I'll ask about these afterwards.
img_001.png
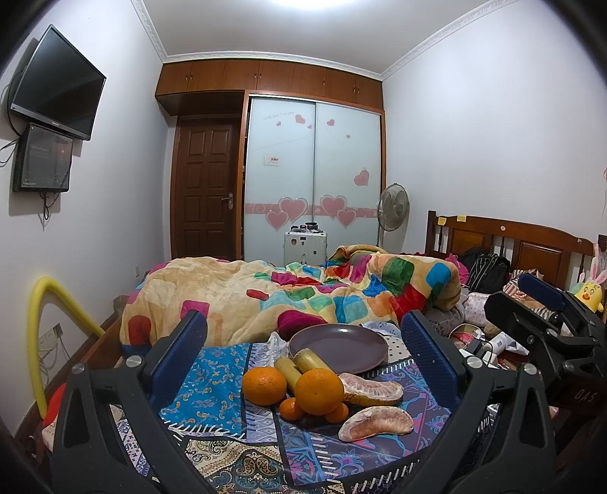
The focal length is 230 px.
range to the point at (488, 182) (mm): 1141
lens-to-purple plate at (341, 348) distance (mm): 446
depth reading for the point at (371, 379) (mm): 342
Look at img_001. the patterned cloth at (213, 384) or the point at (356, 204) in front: patterned cloth at (213, 384)
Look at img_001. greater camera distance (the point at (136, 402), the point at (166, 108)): point at (166, 108)
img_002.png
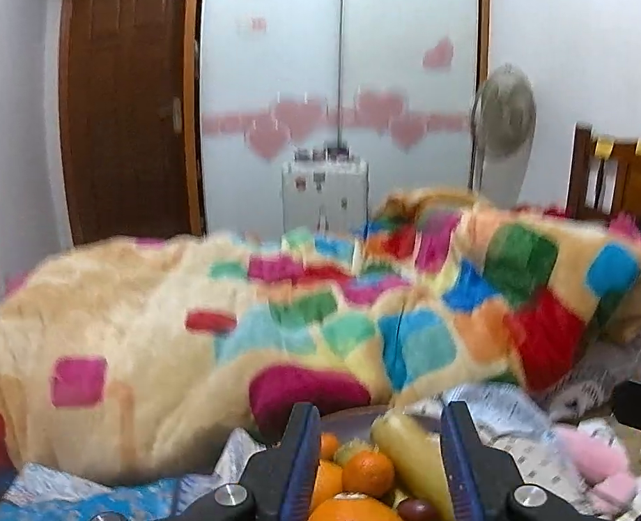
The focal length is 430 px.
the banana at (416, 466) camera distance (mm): 258
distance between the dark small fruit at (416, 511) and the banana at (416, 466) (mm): 32
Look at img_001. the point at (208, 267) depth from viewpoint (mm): 975
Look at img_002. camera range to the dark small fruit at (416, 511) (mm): 236
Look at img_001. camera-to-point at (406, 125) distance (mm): 1959
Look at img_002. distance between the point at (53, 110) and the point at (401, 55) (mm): 2116
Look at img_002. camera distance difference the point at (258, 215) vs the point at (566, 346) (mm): 1551
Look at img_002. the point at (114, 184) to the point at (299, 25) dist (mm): 1479
